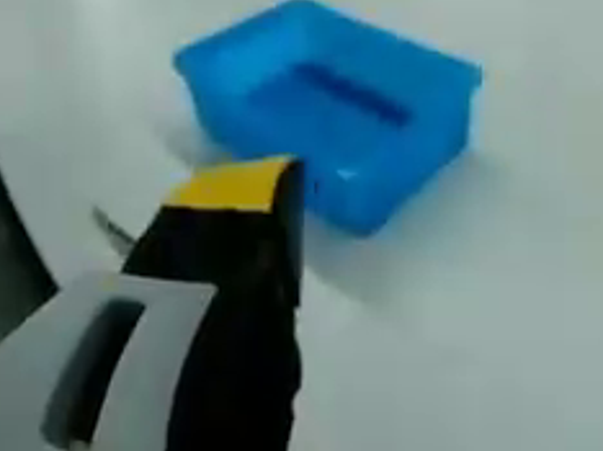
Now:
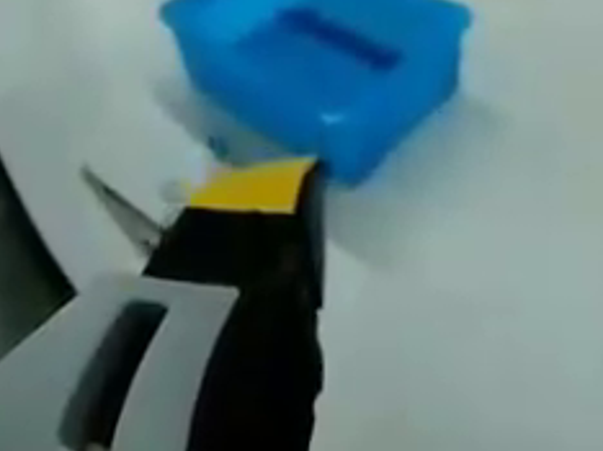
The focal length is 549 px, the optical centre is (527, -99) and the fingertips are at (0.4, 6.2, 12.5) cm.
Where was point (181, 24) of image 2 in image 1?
[194, 74]
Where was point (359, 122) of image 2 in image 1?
[371, 177]
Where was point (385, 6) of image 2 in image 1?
[396, 63]
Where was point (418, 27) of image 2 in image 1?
[429, 84]
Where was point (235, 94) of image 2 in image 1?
[247, 145]
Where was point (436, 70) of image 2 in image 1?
[447, 128]
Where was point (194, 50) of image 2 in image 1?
[207, 100]
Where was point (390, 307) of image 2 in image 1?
[396, 353]
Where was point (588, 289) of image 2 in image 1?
[594, 336]
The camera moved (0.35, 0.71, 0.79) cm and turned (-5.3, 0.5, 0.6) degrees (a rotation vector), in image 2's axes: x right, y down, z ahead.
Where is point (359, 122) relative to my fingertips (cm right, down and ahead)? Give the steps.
Same point in image 1: (371, 177)
Lens distortion: too large to triangulate
Depth ≈ 23.4 cm
Right of the camera ≈ -7.9 cm
Down from the camera ≈ 10.3 cm
From the fingertips = (right, down, depth) − fingertips = (-7.9, 10.3, 23.4) − (0.4, 6.2, 12.5) = (-8.3, 4.1, 10.9) cm
Between the fingers? no
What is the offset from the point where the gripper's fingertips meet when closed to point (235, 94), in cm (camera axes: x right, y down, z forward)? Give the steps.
Same point in image 1: (247, 145)
Lens distortion: too large to triangulate
Depth ≈ 26.6 cm
Right of the camera ≈ -16.6 cm
Down from the camera ≈ 10.9 cm
From the fingertips = (right, down, depth) − fingertips = (-16.6, 10.9, 26.6) − (0.4, 6.2, 12.5) = (-17.0, 4.7, 14.1) cm
Between the fingers? no
